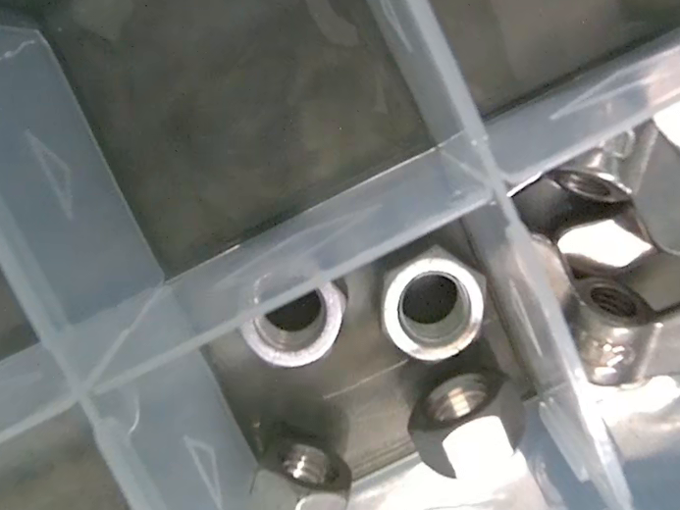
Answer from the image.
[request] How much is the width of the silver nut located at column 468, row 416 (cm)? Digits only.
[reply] 2.6
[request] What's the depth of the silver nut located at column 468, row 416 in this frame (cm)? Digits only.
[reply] 14.6
